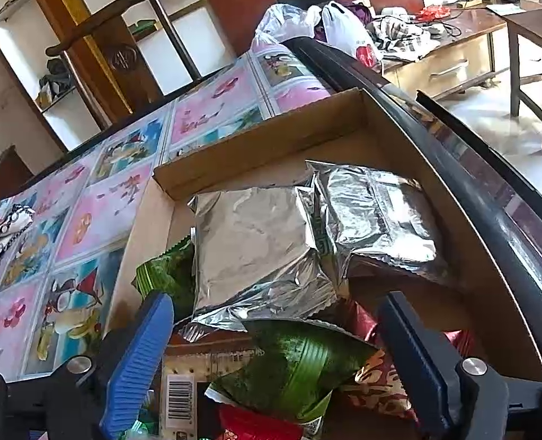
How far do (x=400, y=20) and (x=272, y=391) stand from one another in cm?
166.2

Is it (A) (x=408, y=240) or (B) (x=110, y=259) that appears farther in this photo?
(B) (x=110, y=259)

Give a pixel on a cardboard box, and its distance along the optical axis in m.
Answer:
(263, 147), 0.294 m

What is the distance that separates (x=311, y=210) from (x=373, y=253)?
0.130 feet

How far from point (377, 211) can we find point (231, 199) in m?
0.08

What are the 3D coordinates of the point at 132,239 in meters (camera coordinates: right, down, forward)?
(-0.106, 0.016, 0.251)

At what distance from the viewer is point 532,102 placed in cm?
105.7

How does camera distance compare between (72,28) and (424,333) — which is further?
(72,28)

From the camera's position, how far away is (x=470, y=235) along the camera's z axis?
14.2 cm

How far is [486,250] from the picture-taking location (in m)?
0.13

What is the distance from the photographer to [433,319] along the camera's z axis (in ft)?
0.50

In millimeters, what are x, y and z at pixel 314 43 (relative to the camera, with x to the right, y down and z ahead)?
(69, -283, 503)

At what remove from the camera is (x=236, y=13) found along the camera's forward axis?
53.39 inches

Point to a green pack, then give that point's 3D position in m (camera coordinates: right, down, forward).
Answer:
[297,367], at (0.009, 0.050, 0.110)

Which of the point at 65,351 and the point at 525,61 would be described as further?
the point at 525,61

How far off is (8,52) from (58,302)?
1.45 metres

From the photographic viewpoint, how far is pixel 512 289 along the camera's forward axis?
0.484 ft

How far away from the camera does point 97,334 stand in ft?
0.80

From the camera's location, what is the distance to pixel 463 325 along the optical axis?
0.470 ft
